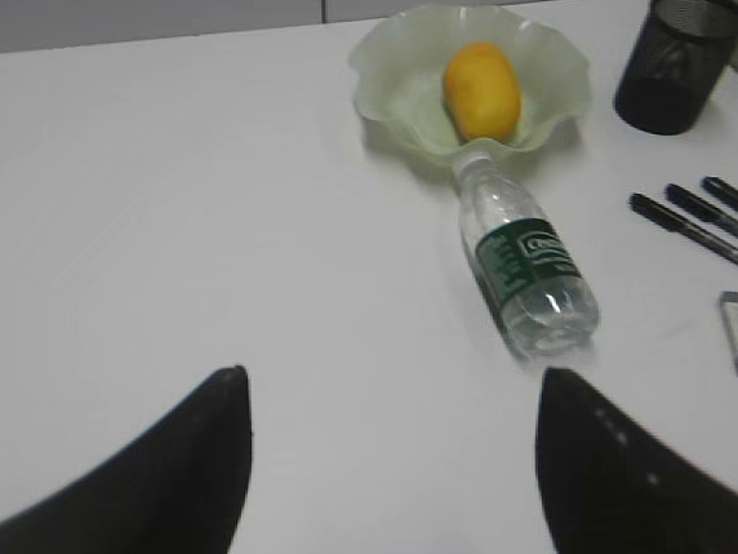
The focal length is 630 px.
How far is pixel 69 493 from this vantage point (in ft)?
0.260

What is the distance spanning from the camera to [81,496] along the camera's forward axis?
0.078 m

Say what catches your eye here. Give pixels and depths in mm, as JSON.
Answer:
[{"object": "mango", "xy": [481, 88], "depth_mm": 521}, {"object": "plate", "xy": [391, 78], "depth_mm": 581}]

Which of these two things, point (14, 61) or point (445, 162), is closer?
point (445, 162)

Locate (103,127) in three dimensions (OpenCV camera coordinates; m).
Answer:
(-0.231, -0.131, 0.554)

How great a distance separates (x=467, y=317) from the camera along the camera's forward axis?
17.25 inches

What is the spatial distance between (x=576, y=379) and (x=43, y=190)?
497 millimetres

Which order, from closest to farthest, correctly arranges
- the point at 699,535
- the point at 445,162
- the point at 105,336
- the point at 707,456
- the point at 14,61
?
the point at 699,535
the point at 707,456
the point at 105,336
the point at 445,162
the point at 14,61

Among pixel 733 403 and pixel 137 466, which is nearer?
pixel 137 466

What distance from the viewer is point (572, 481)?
0.101m

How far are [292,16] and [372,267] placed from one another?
0.343 m

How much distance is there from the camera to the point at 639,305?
1.471 ft

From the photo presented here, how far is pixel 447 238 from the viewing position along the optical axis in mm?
483

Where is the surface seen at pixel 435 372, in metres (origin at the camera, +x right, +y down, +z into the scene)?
(0.043, 0.061, 0.411)

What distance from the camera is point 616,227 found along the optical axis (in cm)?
49.5

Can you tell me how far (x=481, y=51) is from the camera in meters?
0.550

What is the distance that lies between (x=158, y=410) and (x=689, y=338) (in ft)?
1.142

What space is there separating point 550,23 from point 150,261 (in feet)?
1.631
